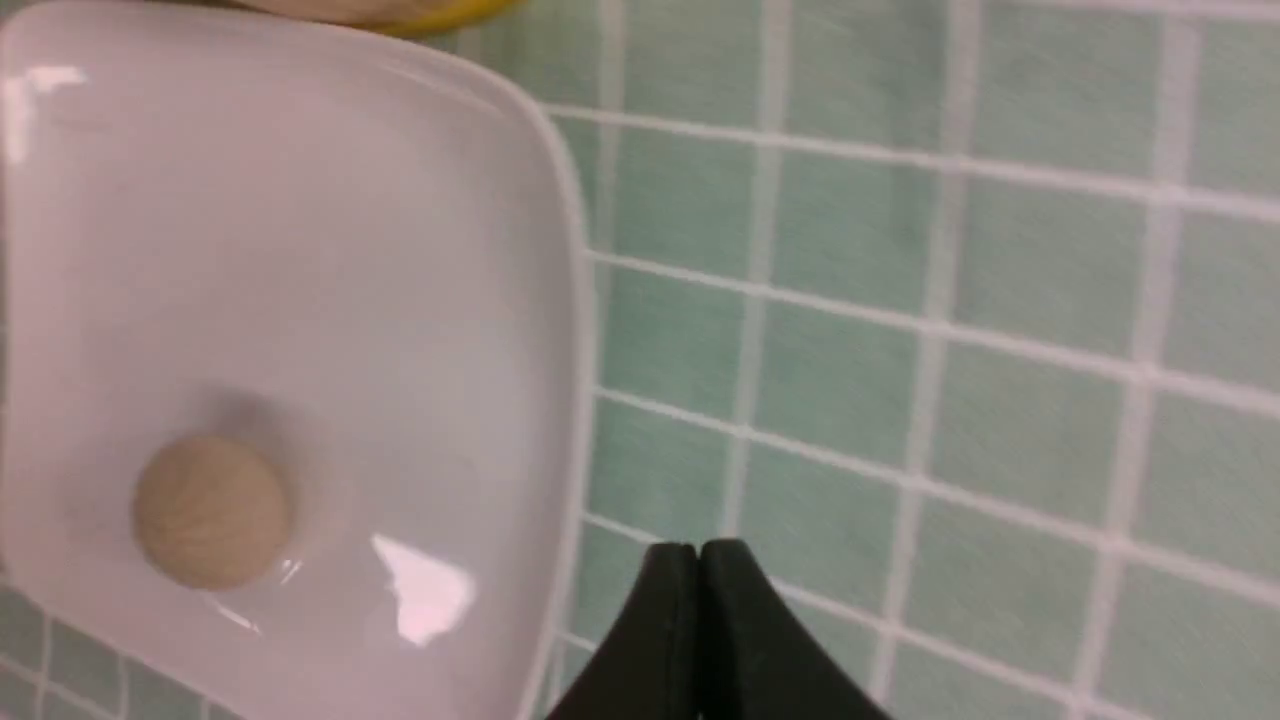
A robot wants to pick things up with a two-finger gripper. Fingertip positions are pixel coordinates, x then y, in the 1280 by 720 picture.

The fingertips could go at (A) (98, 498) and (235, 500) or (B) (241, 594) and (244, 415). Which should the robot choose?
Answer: B

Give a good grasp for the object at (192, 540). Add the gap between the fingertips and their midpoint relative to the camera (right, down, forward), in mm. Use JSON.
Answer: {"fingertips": [[216, 398], [272, 603]], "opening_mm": 76, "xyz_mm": [-149, 45, 328]}

